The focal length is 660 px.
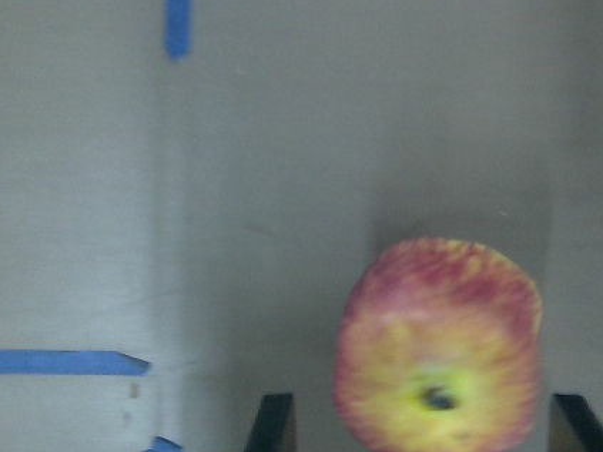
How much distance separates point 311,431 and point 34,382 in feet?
0.348

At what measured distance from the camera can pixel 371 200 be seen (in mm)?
241

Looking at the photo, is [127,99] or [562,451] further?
[127,99]

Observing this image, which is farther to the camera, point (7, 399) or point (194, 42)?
point (7, 399)

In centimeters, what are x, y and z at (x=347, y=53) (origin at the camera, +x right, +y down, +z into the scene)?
(1.6, -6.2, 23.6)

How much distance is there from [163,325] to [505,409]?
0.138 m

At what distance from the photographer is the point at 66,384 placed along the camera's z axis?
0.848 ft

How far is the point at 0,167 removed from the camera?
0.252 m

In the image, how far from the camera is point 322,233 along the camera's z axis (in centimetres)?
24.4

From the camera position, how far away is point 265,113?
0.790ft

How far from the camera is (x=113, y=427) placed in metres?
0.259

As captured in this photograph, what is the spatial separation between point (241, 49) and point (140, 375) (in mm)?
127

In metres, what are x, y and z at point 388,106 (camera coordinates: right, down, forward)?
(0.031, -0.043, 0.237)

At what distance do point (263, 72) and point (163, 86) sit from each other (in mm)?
36

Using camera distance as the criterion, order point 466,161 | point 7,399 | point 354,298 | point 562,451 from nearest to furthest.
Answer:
point 562,451 → point 354,298 → point 466,161 → point 7,399

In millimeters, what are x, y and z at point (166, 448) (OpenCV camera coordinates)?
(-51, 85, 258)

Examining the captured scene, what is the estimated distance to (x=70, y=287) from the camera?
255 mm

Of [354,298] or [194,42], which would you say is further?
[194,42]

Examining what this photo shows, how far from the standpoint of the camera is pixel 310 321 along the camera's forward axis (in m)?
0.248

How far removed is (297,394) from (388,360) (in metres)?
0.095

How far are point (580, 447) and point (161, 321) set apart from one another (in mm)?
166

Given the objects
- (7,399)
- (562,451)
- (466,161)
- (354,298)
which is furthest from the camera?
(7,399)

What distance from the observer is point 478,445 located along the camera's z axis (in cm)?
16.4
